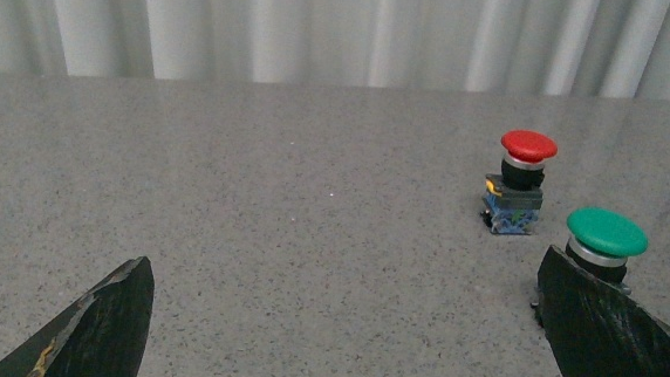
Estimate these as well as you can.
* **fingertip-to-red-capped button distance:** 28.5 centimeters
